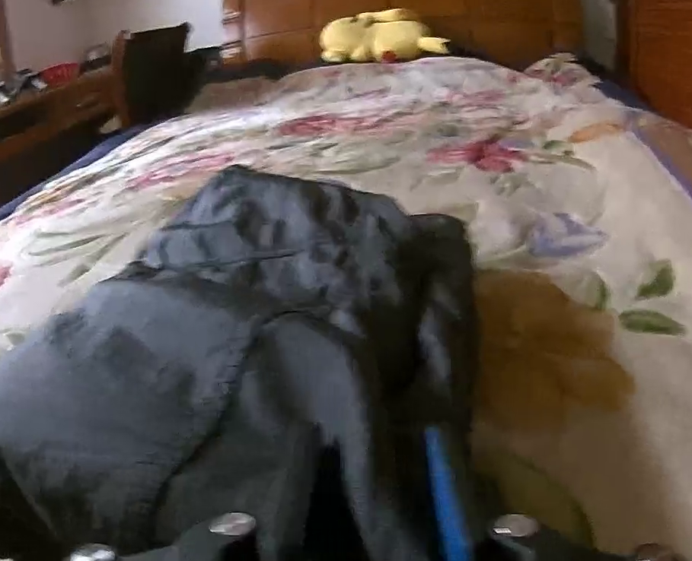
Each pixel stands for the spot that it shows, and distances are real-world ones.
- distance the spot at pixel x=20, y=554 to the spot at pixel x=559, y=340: 294mm
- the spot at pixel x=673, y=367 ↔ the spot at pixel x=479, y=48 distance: 1642mm
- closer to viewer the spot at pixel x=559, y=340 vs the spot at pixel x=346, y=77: The spot at pixel x=559, y=340
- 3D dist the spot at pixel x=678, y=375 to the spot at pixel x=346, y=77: 1418mm
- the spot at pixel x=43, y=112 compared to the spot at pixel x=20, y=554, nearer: The spot at pixel x=20, y=554
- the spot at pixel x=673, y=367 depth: 233mm
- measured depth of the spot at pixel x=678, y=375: 228mm
